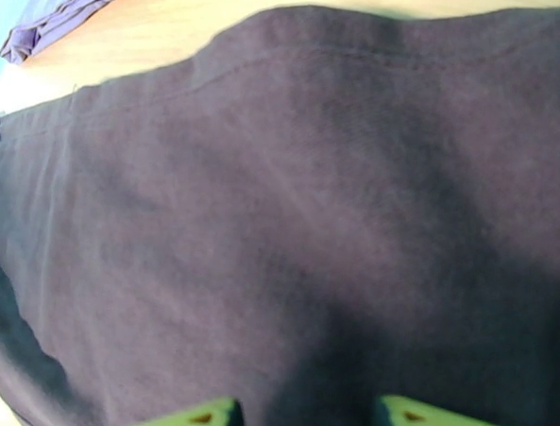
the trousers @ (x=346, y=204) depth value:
0.10 m
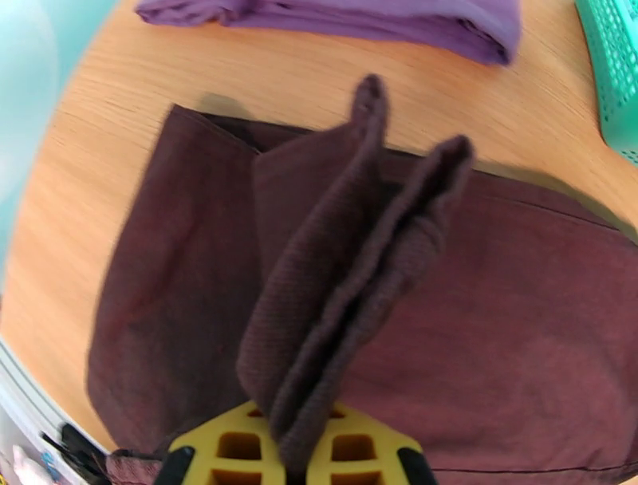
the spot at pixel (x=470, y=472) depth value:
0.19 m
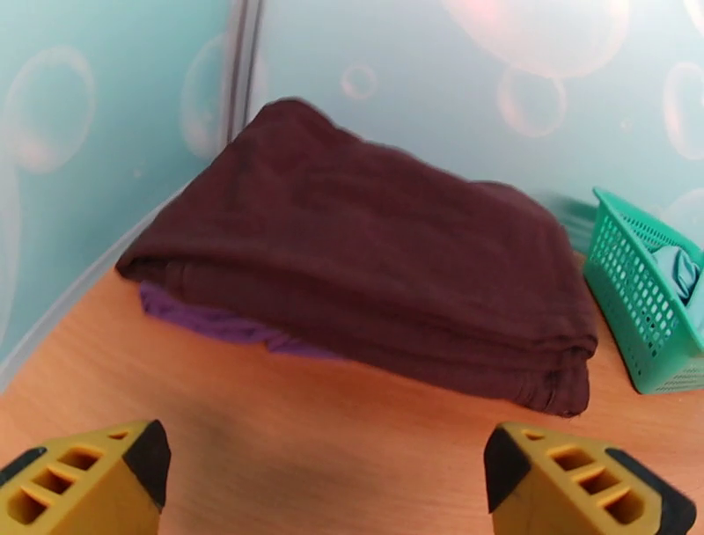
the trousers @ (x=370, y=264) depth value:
0.21 m
